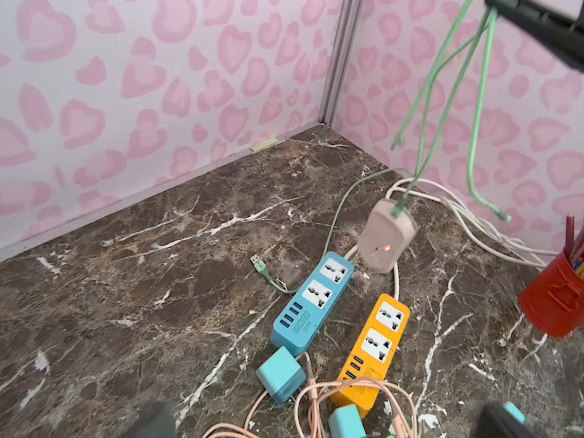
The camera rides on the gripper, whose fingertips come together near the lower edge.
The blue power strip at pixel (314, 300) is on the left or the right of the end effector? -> left
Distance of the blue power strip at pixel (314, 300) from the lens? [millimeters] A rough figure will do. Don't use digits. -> four hundred sixty-nine millimetres
